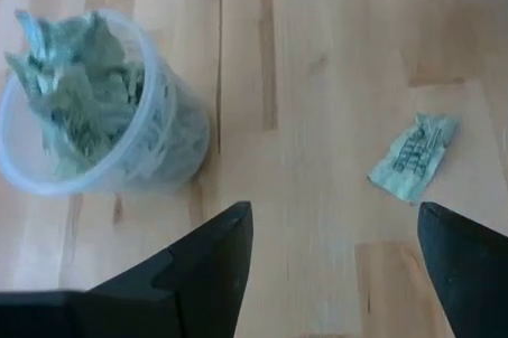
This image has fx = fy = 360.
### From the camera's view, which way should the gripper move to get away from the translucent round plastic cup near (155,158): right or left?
right

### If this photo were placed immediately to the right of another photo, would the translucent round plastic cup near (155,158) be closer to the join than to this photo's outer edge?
yes

